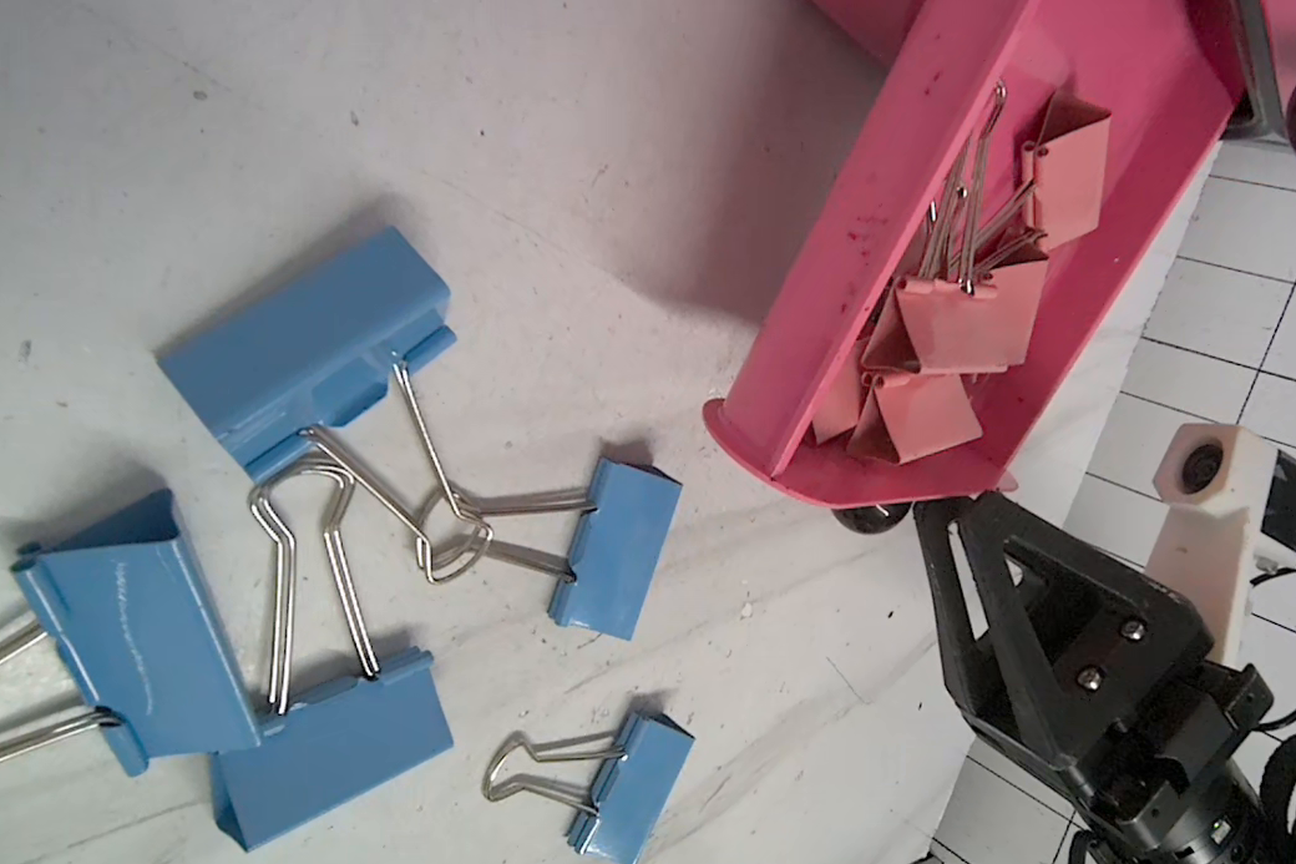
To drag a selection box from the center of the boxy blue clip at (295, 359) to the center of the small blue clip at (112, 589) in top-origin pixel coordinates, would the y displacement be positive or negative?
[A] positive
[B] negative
[A]
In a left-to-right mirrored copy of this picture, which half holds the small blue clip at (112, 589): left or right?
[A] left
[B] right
[B]
